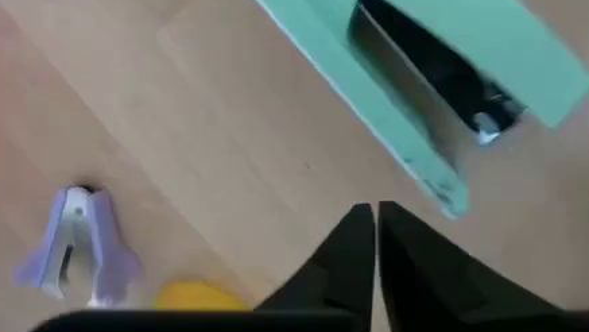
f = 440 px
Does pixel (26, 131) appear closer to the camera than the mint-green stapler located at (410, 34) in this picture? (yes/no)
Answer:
No
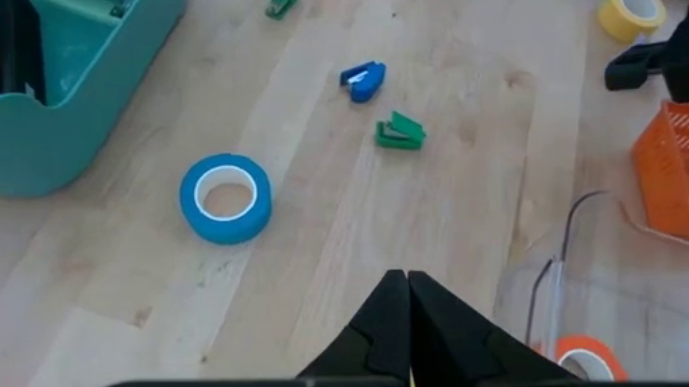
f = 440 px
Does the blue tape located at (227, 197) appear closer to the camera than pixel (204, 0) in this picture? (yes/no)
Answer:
Yes
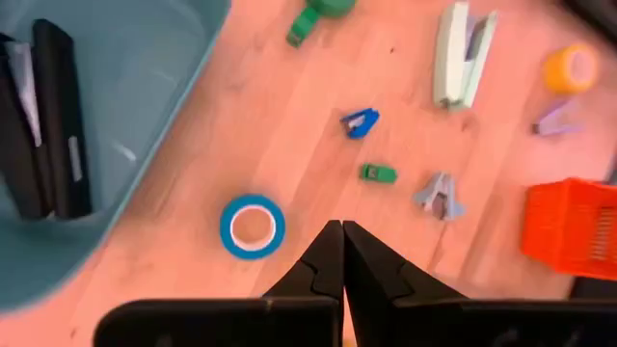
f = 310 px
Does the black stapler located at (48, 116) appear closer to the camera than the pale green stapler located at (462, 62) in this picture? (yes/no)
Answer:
Yes
